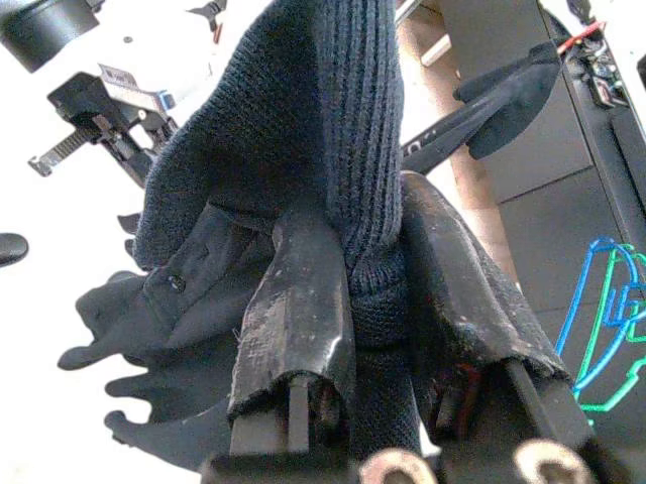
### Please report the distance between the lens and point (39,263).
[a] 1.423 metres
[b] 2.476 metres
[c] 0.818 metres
[c]

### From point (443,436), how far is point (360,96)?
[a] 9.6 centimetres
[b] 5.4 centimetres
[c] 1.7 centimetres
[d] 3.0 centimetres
[b]

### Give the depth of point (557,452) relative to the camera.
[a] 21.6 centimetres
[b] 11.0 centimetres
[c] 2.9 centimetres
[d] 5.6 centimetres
[d]

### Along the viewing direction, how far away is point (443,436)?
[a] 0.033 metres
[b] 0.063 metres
[b]

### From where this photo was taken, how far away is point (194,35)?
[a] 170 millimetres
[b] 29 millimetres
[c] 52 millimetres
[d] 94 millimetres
[a]

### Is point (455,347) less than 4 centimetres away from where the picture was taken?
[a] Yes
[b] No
[b]

